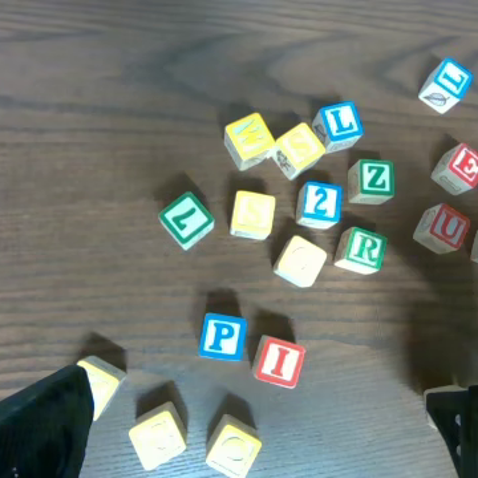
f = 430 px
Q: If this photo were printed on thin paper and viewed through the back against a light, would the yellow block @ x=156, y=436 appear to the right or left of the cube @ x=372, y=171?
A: right
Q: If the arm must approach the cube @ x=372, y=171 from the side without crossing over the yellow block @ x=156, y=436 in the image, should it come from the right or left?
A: right
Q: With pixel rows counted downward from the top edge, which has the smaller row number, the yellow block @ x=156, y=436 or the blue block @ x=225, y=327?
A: the blue block
